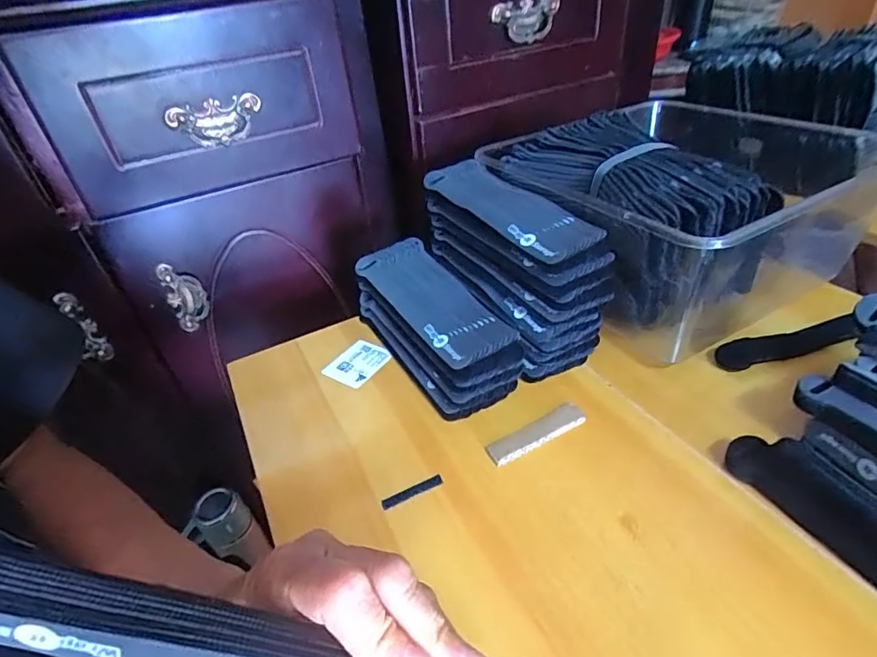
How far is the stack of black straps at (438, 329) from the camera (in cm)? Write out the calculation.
Edges: (379, 251), (500, 400)
Physical size ≈ 18.5 cm
Size in the image = √((500 - 379)² + (400 - 251)²) = 192 px
Focal length ≈ 480 px
Distance = focal length · physical size / size in the image = 480 · 18.5 / 192 = 46.2 cm
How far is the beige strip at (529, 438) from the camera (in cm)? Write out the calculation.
Edges: (490, 458), (580, 409)
Physical size ≈ 8.2 cm
Size in the image = √((580 - 490)² + (458 - 409)²) = 102 px
Distance = focal length · physical size / size in the image = 480 · 8.2 / 102 = 38.6 cm
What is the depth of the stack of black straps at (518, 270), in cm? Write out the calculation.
Edges: (446, 166), (584, 362)
Physical size ≈ 23.8 cm
Size in the image = √((584 - 446)² + (362 - 166)²) = 240 px
Distance = focal length · physical size / size in the image = 480 · 23.8 / 240 = 47.6 cm
